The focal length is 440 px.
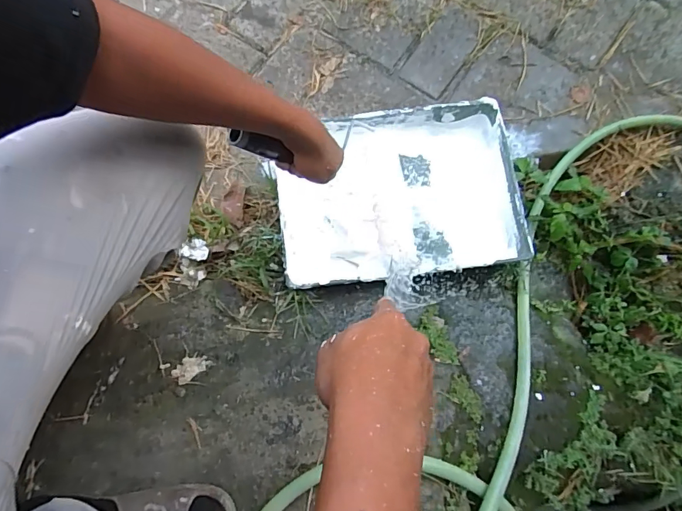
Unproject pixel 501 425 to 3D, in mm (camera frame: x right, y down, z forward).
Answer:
(212, 225, 578)

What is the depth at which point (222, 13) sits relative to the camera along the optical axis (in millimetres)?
859

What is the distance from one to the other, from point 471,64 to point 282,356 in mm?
641

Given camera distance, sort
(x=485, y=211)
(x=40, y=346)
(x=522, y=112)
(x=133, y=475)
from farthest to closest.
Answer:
(x=522, y=112)
(x=485, y=211)
(x=133, y=475)
(x=40, y=346)

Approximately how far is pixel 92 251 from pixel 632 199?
2.759 ft

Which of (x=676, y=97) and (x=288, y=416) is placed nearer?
(x=288, y=416)

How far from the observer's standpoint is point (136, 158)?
0.416 metres

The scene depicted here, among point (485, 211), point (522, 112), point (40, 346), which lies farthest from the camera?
point (522, 112)

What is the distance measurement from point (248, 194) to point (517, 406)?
1.734 ft

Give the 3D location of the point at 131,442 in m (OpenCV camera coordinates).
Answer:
(-0.274, 0.245, 0.572)

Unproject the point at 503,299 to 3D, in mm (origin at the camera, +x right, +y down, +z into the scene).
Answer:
(260, 70, 699)

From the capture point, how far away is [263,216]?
75.2 cm

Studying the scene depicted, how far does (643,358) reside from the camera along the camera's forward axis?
0.711 m

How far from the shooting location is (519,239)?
0.685 meters

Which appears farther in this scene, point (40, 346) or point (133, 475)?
point (133, 475)

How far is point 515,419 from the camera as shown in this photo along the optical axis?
0.579 m

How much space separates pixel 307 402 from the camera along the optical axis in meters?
0.587

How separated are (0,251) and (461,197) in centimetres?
63.6

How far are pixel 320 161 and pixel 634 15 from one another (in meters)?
0.777

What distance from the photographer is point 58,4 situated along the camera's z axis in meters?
0.275

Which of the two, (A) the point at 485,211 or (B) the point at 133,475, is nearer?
(B) the point at 133,475

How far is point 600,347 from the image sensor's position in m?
0.754
